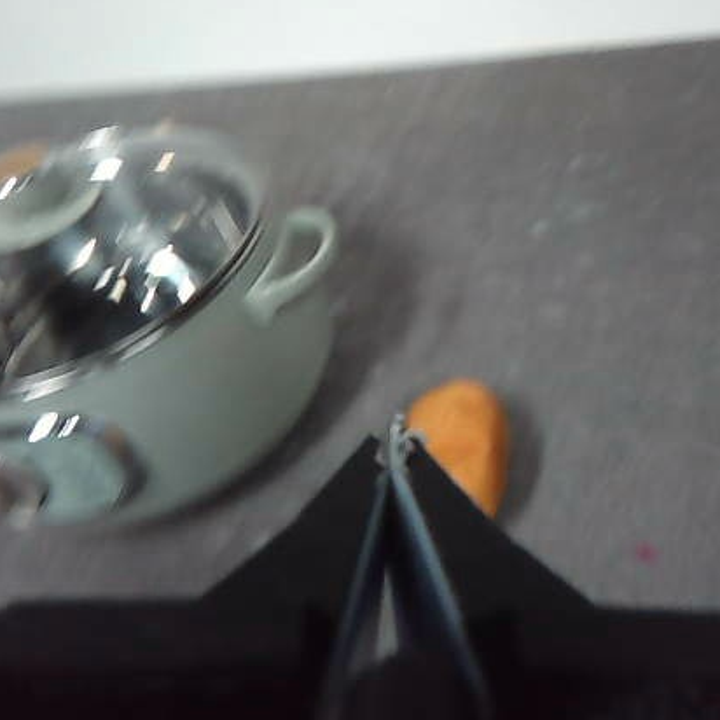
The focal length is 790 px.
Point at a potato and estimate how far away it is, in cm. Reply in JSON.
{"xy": [462, 439], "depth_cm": 39.0}
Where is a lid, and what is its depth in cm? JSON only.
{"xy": [70, 259], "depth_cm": 53.6}
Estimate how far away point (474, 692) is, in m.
0.072
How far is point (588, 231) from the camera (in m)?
0.562
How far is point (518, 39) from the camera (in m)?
0.766
